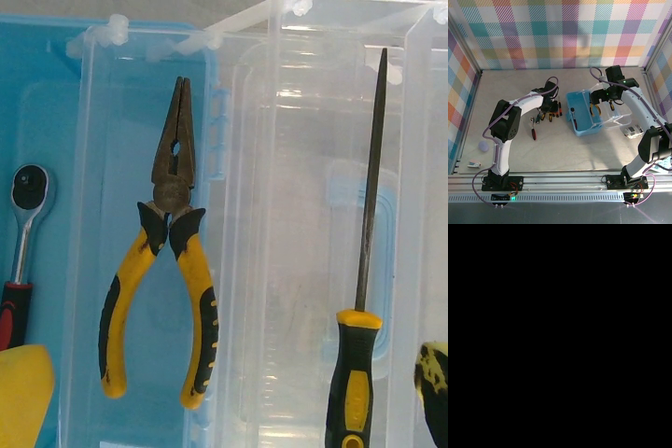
Query: Say whether the wrench near 19,253 is left of the gripper. Reply YES or NO.
Result: YES
Query: Say whether the yellow-and-black screwdriver near 364,318 is left of the gripper. Reply YES or NO.
Result: NO
Query: Forward gap along the tool axis between gripper tips and the yellow-and-black screwdriver near 364,318? In centimetres, please.
Result: Around 5.0 cm to go.
